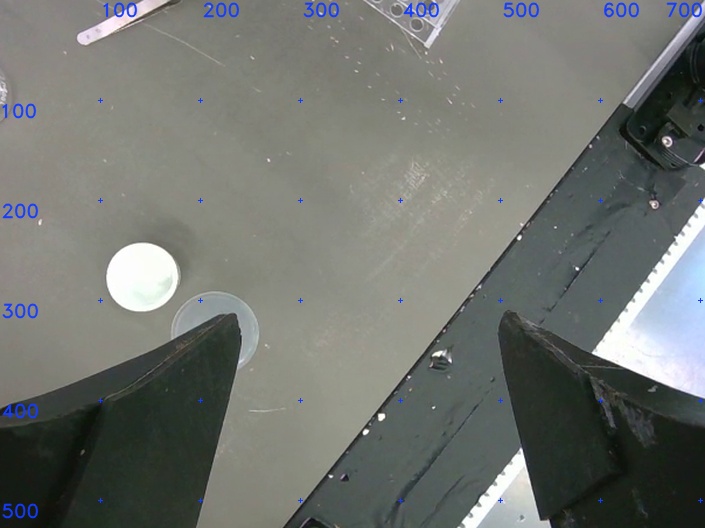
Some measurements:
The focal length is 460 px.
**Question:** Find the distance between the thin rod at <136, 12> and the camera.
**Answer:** Approximately 33.6cm

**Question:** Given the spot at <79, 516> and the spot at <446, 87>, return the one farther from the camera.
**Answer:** The spot at <446, 87>

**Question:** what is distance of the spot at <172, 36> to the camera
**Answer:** Approximately 34.1cm

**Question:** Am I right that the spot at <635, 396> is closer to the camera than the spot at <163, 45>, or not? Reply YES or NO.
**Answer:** YES

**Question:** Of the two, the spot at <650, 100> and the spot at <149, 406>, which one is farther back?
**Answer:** The spot at <650, 100>

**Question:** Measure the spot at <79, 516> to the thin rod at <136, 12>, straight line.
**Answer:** Approximately 36.6cm

